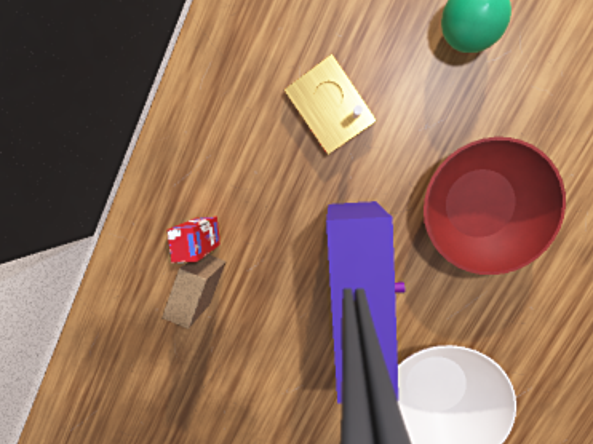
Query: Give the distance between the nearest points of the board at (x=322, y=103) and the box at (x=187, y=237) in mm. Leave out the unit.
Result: 131
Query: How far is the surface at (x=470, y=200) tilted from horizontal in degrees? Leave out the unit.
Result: 0
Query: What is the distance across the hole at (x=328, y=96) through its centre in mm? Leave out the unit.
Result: 28
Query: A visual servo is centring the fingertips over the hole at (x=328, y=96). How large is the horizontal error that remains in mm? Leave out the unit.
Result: 100
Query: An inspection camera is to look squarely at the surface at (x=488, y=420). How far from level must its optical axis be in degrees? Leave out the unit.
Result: 36
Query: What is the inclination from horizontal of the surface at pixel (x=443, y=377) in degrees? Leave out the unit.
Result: 0
